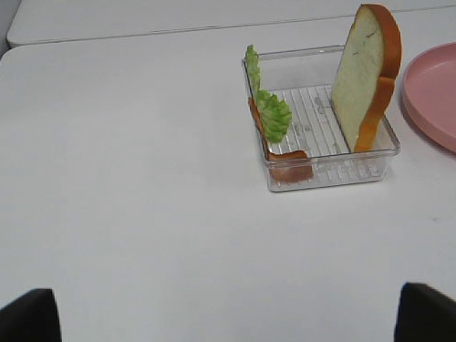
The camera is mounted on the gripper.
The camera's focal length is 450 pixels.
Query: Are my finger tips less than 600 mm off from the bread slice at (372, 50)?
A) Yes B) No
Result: A) Yes
